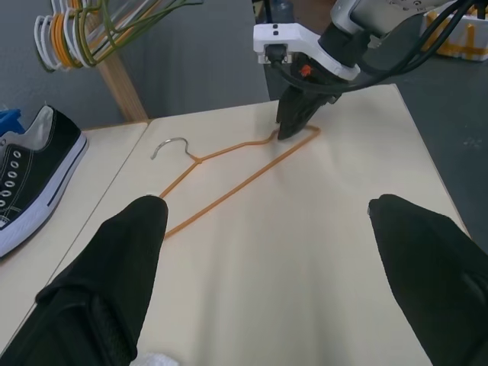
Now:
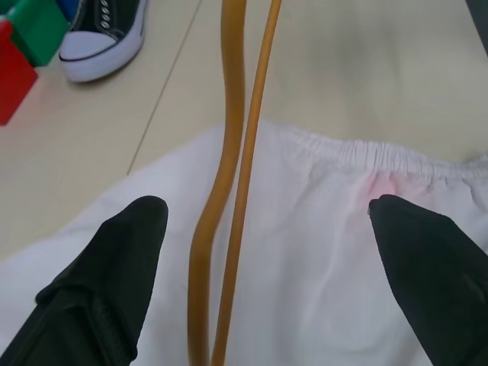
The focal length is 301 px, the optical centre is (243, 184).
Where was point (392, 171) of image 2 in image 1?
out of view
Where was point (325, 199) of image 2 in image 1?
out of view
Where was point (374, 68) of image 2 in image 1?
[308, 242]
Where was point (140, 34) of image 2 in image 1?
[48, 205]
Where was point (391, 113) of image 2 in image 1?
[325, 331]
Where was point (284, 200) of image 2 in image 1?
out of view
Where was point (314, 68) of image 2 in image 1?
[229, 246]
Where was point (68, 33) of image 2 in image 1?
out of view
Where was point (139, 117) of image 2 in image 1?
[2, 331]
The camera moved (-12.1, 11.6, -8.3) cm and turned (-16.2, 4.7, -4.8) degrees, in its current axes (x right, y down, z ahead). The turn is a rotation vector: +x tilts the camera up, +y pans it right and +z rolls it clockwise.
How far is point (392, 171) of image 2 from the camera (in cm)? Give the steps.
Same point in image 1: out of view, so can't triangulate
Depth by eye: about 26.1 cm
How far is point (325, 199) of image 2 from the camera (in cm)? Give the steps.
Same point in image 1: out of view, so can't triangulate
Depth by eye: about 25.0 cm
